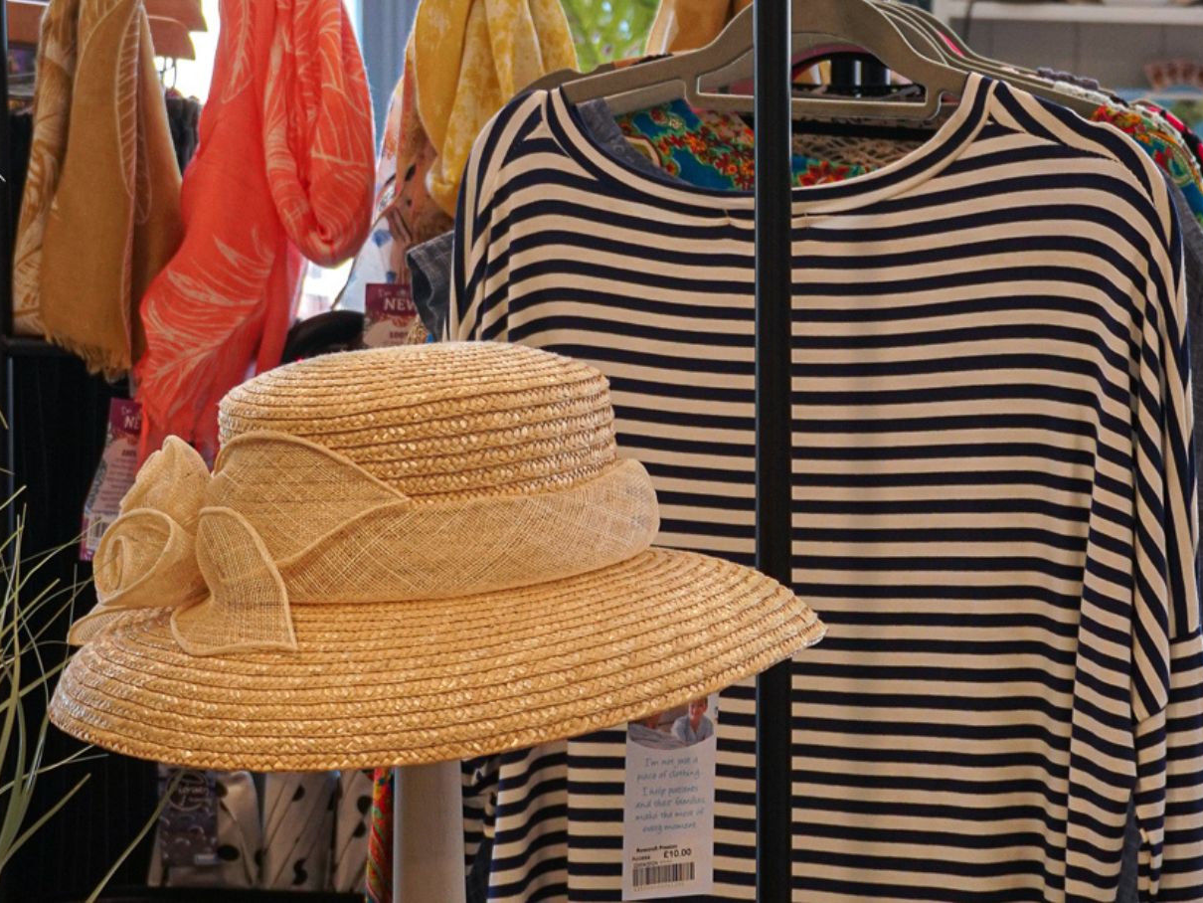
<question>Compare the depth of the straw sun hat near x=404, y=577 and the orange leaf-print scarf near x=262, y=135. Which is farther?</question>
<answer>the orange leaf-print scarf</answer>
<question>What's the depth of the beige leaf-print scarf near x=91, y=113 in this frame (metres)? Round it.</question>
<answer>2.03 m</answer>
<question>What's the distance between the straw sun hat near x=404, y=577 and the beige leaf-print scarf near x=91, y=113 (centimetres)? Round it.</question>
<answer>65 cm</answer>
